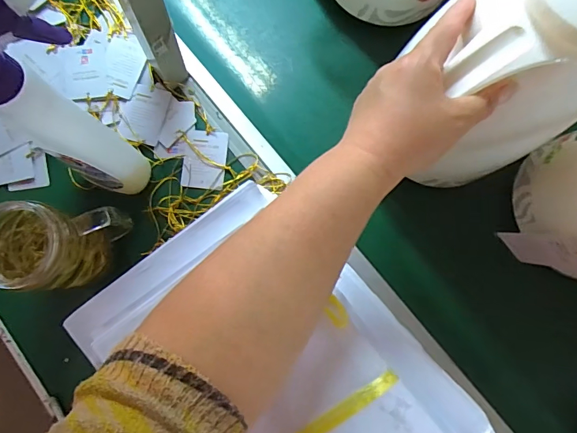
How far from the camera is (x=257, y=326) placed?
248 mm

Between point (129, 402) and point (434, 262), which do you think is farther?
point (434, 262)

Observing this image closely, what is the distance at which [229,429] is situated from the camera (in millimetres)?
242

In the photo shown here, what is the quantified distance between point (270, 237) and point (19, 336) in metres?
0.364

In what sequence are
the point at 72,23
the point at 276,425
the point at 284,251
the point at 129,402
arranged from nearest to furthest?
1. the point at 129,402
2. the point at 284,251
3. the point at 276,425
4. the point at 72,23

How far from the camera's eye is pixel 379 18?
1.643ft

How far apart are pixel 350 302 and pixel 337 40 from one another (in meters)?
0.338

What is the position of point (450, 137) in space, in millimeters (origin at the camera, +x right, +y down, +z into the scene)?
(106, -53, 287)

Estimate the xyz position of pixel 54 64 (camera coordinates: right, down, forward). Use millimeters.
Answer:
(-286, -186, 464)

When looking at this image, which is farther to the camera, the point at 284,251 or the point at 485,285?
the point at 485,285

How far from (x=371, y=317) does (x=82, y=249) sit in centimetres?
27.4

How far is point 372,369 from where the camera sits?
346mm

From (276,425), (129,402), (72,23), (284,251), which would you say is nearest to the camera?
(129,402)

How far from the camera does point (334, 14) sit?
1.756ft

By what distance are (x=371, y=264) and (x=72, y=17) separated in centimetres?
47.7

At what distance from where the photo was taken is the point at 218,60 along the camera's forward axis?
503 mm

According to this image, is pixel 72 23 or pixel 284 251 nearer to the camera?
pixel 284 251

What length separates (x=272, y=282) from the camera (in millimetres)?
253

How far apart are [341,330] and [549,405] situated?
0.976 feet

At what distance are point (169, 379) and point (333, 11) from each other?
1.607 feet

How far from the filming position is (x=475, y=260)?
0.511 meters

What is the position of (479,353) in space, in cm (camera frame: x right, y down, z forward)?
(21.2, 15.3, 50.4)

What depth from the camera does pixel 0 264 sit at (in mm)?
344
